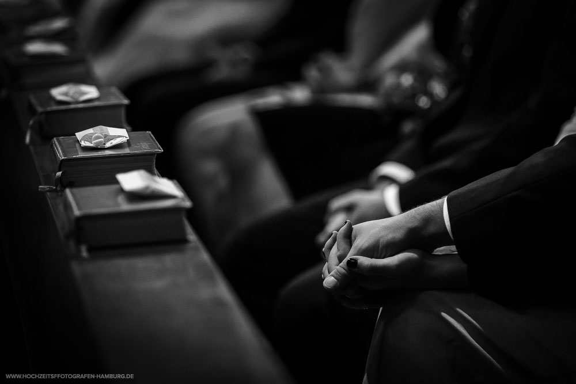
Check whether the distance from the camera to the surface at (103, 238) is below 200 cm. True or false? true
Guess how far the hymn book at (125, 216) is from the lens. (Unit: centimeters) 118.3 cm
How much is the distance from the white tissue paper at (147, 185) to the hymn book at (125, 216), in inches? 2.1 in
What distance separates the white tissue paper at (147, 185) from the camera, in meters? 1.212 m
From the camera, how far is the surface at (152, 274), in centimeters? 115.2 cm
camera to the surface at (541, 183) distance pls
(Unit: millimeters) 1251 mm
